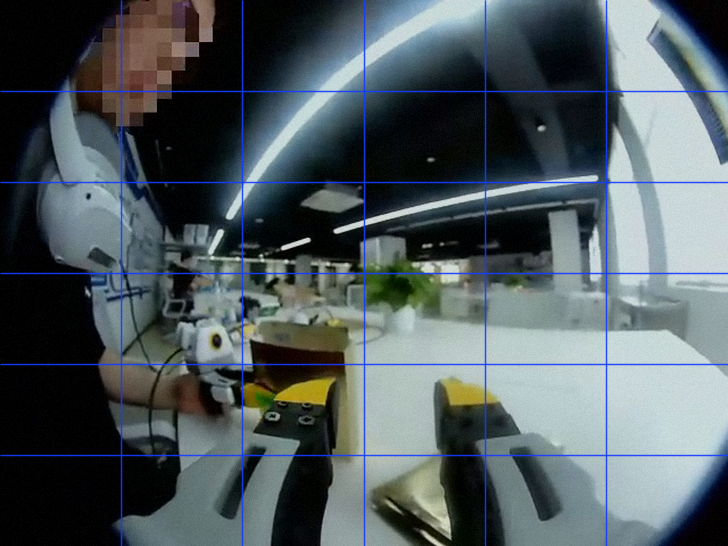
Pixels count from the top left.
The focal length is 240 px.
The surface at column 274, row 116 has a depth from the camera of 2.20 m.
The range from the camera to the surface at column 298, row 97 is 1.96 m.
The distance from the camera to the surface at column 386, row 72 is 1.70 m.
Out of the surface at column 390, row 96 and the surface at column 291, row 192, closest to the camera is the surface at column 390, row 96.
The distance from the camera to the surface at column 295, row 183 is 3.90 m.
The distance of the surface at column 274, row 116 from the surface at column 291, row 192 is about 2.10 m.
